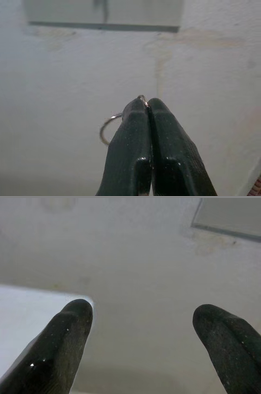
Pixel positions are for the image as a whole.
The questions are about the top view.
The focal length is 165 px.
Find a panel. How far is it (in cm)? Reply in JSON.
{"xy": [100, 13], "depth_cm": 30.0}
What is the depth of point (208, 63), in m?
0.332
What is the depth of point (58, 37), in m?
0.335
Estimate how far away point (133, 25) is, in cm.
30.6
